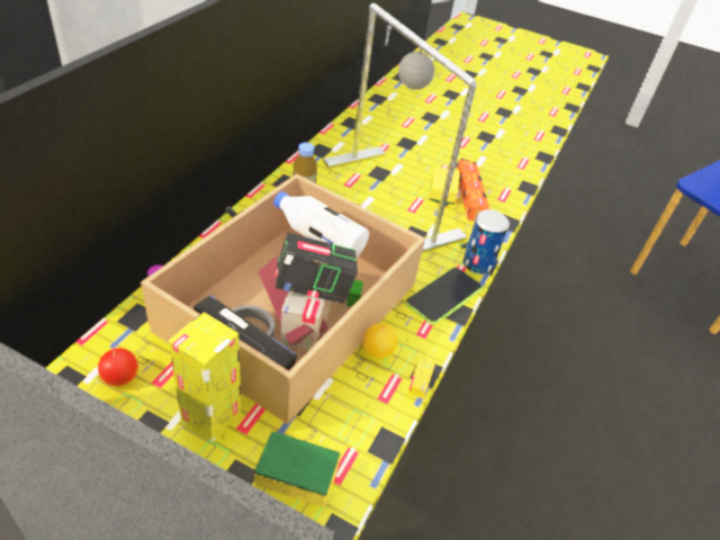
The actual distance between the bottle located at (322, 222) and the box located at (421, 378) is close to thirty-two centimetres.
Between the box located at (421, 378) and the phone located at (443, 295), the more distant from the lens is the phone.
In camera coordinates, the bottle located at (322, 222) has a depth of one hundred ten centimetres.
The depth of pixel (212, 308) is one hundred two centimetres.
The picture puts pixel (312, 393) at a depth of one hundred centimetres.
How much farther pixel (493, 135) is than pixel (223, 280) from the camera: fifty-one centimetres.
